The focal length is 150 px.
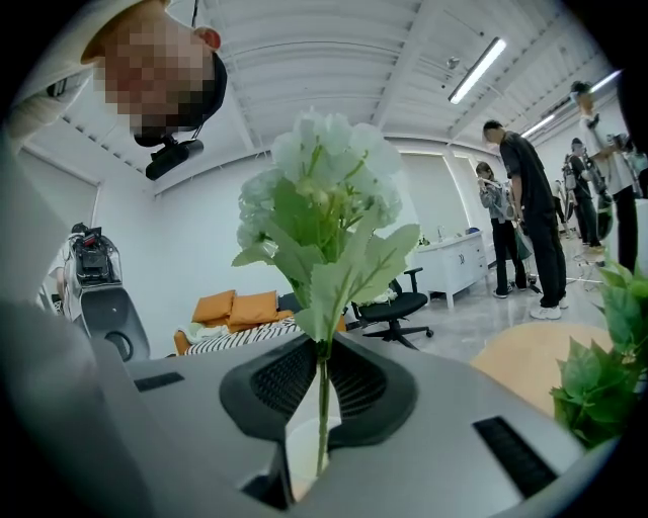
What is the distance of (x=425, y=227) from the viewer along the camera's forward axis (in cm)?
206.4

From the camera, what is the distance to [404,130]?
201.8cm

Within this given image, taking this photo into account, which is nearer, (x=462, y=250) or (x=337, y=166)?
(x=337, y=166)

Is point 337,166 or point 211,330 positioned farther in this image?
point 211,330

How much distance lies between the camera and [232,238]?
1.84 m

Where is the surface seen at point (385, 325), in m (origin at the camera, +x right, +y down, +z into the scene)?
(0.751, 0.810, 1.638)

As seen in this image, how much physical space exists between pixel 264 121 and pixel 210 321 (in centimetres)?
259.4

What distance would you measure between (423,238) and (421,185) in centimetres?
99.0

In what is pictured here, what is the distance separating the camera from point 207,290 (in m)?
1.72

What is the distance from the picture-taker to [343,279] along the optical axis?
8.3 centimetres

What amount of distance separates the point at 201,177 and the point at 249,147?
0.94 meters

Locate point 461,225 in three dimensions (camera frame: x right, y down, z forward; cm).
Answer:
(253.5, -57.5, 217.9)

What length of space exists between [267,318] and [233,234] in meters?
1.17

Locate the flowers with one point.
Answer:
[330, 201]

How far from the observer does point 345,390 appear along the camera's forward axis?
68 mm

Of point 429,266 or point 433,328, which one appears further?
point 429,266

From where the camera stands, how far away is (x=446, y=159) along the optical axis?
7.790 ft

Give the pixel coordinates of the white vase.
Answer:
(301,445)

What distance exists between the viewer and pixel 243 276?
1.79 meters
